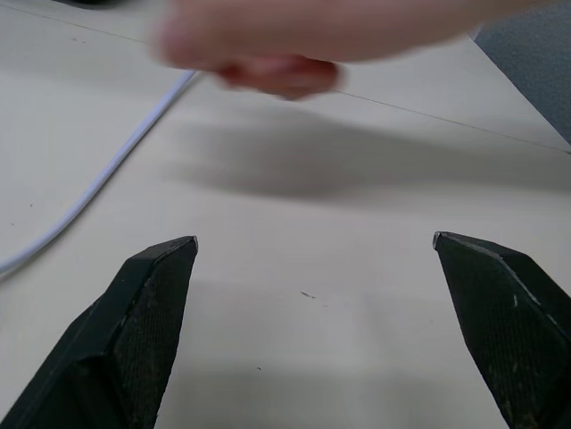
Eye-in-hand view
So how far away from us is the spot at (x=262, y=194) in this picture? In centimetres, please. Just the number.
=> 17.6
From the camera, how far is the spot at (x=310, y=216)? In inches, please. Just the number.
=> 6.8
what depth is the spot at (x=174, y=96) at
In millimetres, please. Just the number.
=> 213
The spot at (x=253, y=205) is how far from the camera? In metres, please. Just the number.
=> 0.169
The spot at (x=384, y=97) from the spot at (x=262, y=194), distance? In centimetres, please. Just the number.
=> 15.2
